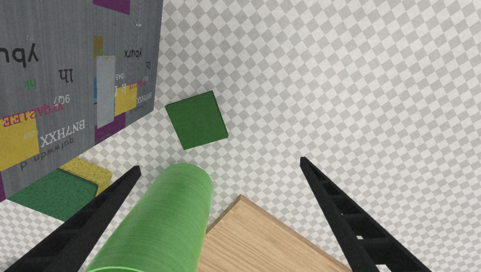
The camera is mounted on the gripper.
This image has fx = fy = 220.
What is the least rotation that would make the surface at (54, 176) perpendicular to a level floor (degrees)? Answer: 90
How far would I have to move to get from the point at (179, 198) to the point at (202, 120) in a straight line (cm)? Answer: 8.8
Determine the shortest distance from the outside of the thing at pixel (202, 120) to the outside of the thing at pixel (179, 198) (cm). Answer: 2.2
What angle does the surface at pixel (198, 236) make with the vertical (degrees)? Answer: 1
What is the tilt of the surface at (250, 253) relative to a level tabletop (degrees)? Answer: 0
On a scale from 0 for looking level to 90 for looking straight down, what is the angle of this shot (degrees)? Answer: 69
